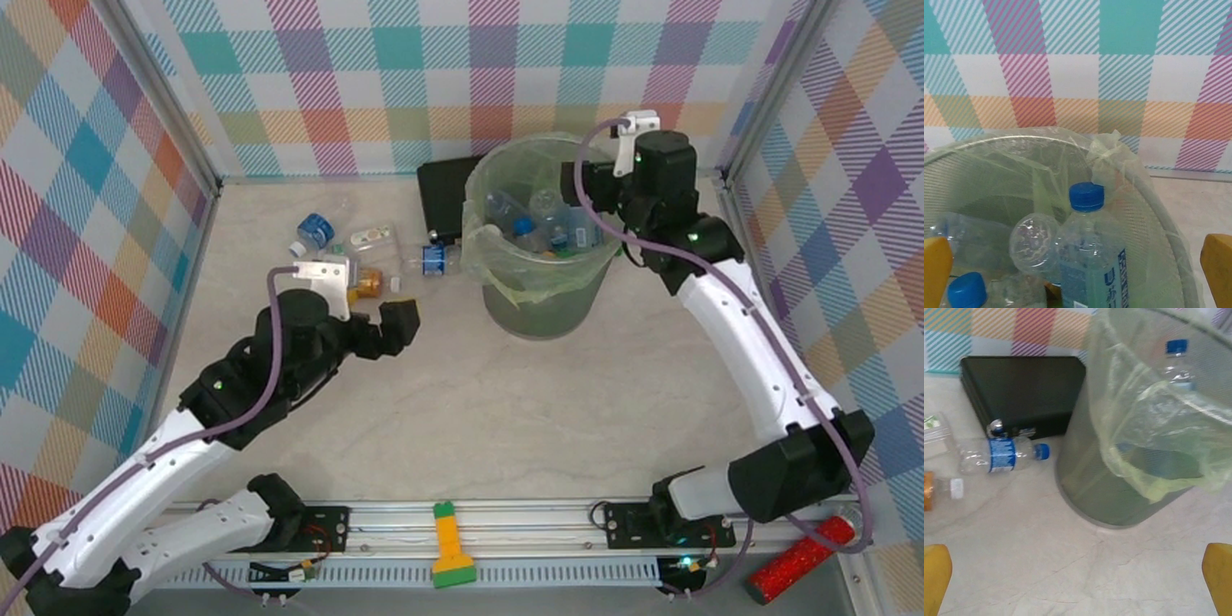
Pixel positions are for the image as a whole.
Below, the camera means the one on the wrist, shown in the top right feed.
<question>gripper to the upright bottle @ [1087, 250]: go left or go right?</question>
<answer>right</answer>
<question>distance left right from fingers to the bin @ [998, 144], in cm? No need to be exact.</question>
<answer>left by 7 cm</answer>
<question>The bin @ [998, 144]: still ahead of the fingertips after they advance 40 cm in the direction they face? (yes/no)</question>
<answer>no</answer>
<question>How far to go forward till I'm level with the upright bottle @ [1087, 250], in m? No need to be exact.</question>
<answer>approximately 0.09 m</answer>
